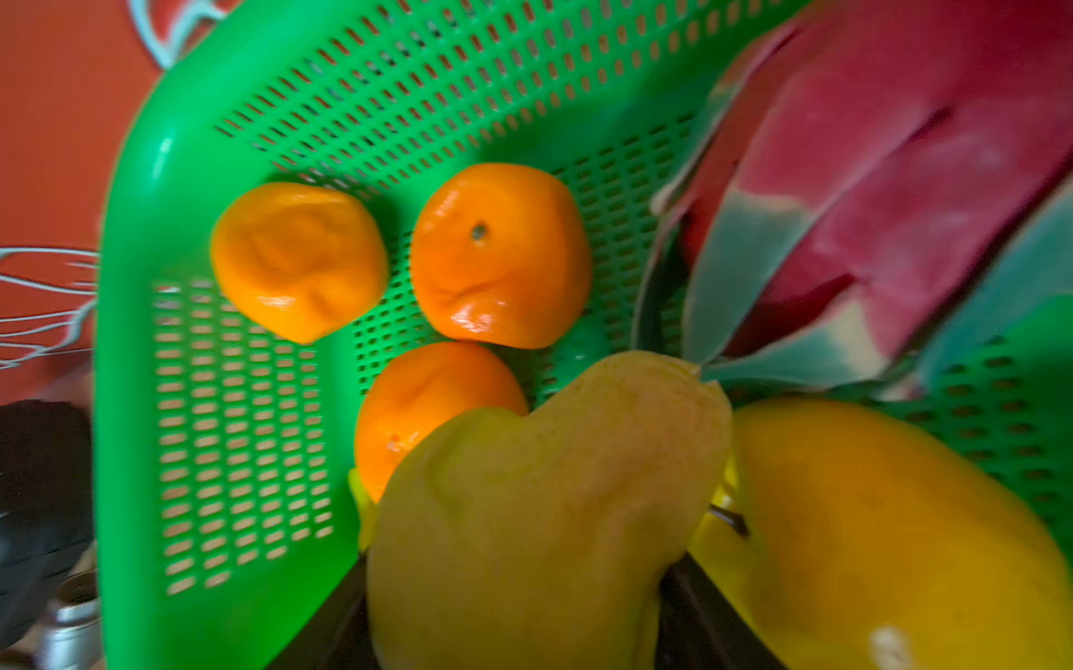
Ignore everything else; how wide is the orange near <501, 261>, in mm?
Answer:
74 mm
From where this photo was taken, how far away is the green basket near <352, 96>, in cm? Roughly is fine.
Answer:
16 cm
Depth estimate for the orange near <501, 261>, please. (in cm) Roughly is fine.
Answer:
14 cm
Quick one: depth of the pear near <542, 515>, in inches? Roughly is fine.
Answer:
3 in
